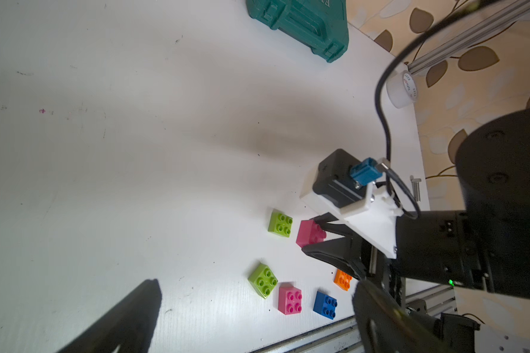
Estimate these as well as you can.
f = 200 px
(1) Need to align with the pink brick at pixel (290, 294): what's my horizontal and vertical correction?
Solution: I'd say 5.5 cm right and 20.3 cm down.
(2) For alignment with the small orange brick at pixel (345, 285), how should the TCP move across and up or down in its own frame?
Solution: Move 17.5 cm right and 25.9 cm down.
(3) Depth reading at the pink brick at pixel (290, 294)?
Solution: Estimated at 30.9 cm.
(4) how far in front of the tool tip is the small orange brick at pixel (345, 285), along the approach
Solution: Around 19.2 cm forward.
